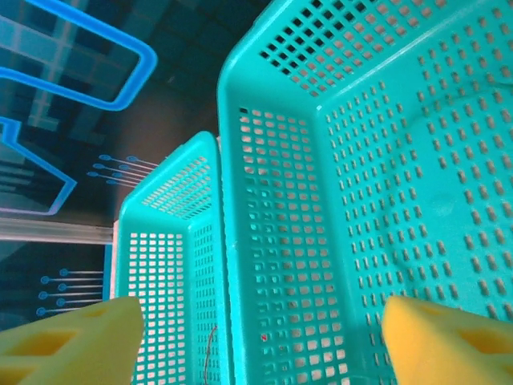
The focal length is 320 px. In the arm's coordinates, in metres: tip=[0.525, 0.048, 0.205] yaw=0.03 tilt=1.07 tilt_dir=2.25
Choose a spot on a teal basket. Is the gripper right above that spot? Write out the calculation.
Teal basket: pixel (365, 115)
Where the gripper would land: (467, 301)
Gap right in the image: about -0.050 m
Gap up in the image: about 0.164 m
Image right, in the arm's axes = (cos(yaw), sin(yaw)) = (cos(0.03), sin(0.03)) = (1.000, 0.030)
Image up, in the arm's axes = (-sin(yaw), cos(yaw)) = (-0.030, 1.000)
Move = gap right * image right + gap up * image up = -0.050 * (1.000, 0.030) + 0.164 * (-0.030, 1.000) = (-0.055, 0.163) m
Target = tip + move = (0.525, 0.048) + (-0.055, 0.163) = (0.470, 0.211) m
Length of the move = sqrt((-0.055)^2 + 0.163^2) = 0.172 m
Lined up (within 0.02 m)? 0.172 >= 0.02, so no
